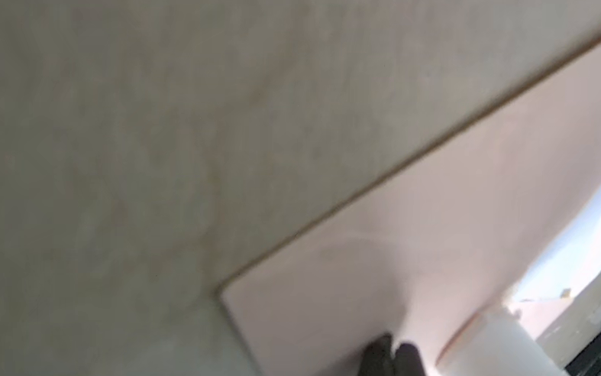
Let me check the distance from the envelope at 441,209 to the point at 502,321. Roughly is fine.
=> roughly 60 millimetres
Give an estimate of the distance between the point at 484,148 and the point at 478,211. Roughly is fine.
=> roughly 16 millimetres
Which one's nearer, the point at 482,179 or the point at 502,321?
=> the point at 482,179
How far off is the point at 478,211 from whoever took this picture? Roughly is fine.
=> roughly 85 millimetres
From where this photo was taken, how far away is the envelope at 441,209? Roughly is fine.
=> roughly 77 millimetres
